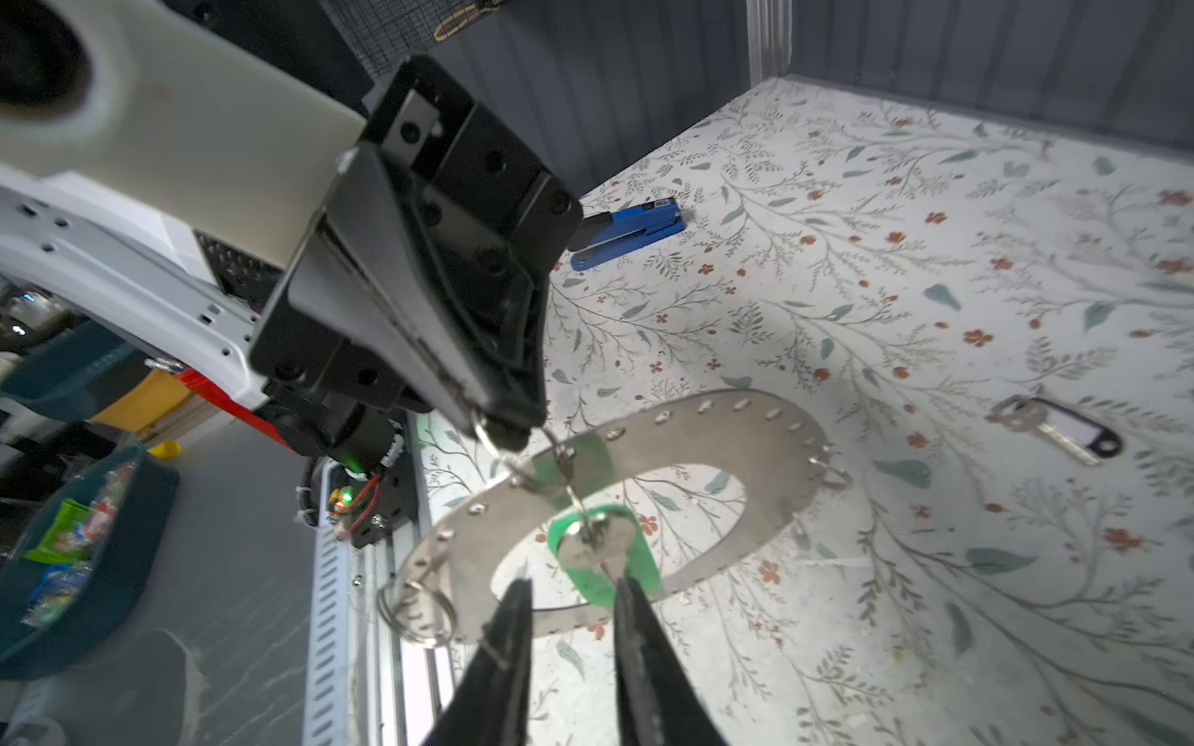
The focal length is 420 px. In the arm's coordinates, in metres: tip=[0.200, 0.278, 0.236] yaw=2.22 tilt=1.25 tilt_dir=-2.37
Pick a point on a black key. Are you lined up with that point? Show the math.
Black key: pixel (1060, 431)
Spot straight below the gripper: (697, 714)
Error right in the picture ≈ 0.254 m
Error up in the picture ≈ 0.123 m
Picture right, in the arm's axes = (cos(yaw), sin(yaw)) = (cos(2.22), sin(2.22)) = (-0.605, 0.797)
Picture up, in the arm's axes = (-sin(yaw), cos(yaw)) = (-0.797, -0.605)
Move = error right · picture right + error up · picture up = 0.254 · (-0.605, 0.797) + 0.123 · (-0.797, -0.605) = (-0.252, 0.128) m
New position = tip + move = (0.200, 0.278) + (-0.252, 0.128) = (-0.052, 0.406) m
Length of the move = √((-0.252)² + 0.128²) = 0.283 m
Lined up (within 0.02 m)? 0.283 ≥ 0.02, so no
